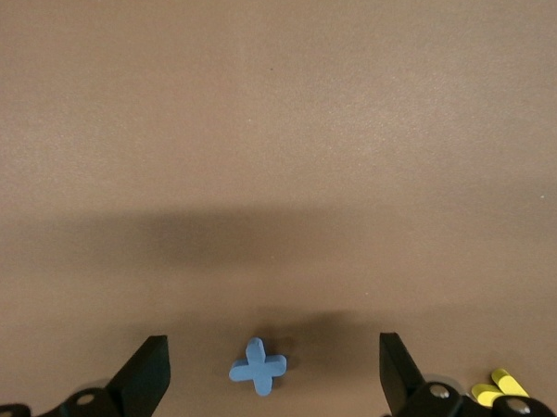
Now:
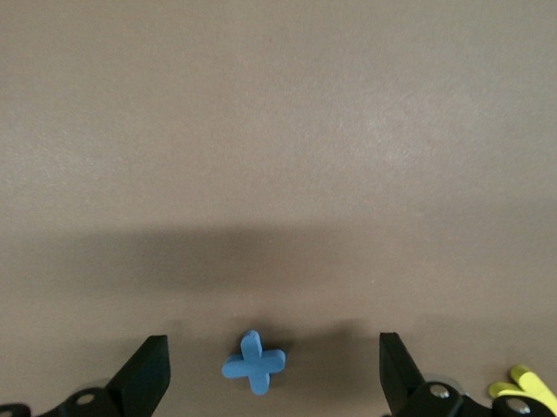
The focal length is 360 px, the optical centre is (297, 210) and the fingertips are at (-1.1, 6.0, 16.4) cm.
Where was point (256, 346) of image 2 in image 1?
[259, 352]
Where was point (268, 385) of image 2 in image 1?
[271, 386]
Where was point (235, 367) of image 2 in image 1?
[241, 371]
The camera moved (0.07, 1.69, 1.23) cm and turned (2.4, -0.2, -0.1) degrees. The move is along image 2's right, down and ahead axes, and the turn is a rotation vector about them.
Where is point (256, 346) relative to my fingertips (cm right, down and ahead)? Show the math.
Same point in image 1: (259, 352)
Lens distortion: small
With the camera's turn undone = (259, 352) rotated by (-2.4, 0.2, 0.1) degrees = (259, 370)
Shift in y = 370 − 346 = 24 px
Pixels from centre = 370 − 210 = 160 px
Depth = (focal length × move down − pixels from centre × move ahead) / shift = (360 × 1.69 − 160 × 1.23) / 24 = (608.4 − 196.8) / 24 = 411.6 / 24 = 17.2 cm
Right of the camera = (x − centre x) × depth / focal length = (256 − 297) × 17.2 / 360 = -2.0 cm
Down from the camera = (y − centre y) × depth / focal length = (346 − 210) × 17.2 / 360 = 6.5 cm
Offset = (right, down, depth) − fingertips = (-2.0, 6.5, 17.2) − (-1.1, 6.0, 16.4) = (-0.9, 0.5, 0.8) cm
Between the fingers? maybe
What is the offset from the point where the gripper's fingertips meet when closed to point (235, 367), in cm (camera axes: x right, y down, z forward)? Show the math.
Same point in image 1: (241, 371)
Lens distortion: small
With the camera's turn undone = (241, 371) rotated by (-2.4, 0.2, 0.1) degrees = (241, 389)
Shift in y = 389 − 367 = 22 px
Pixels from centre = 389 − 210 = 179 px
Depth = (focal length × move down − pixels from centre × move ahead) / shift = (360 × 1.69 − 179 × 1.23) / 22 = (608.4 − 220.17) / 22 = 388.23 / 22 = 17.6 cm
Right of the camera = (x − centre x) × depth / focal length = (235 − 297) × 17.6 / 360 = -3.0 cm
Down from the camera = (y − centre y) × depth / focal length = (367 − 210) × 17.6 / 360 = 7.7 cm
Offset = (right, down, depth) − fingertips = (-3.0, 7.7, 17.6) − (-1.1, 6.0, 16.4) = (-1.9, 1.7, 1.2) cm
Between the fingers? no
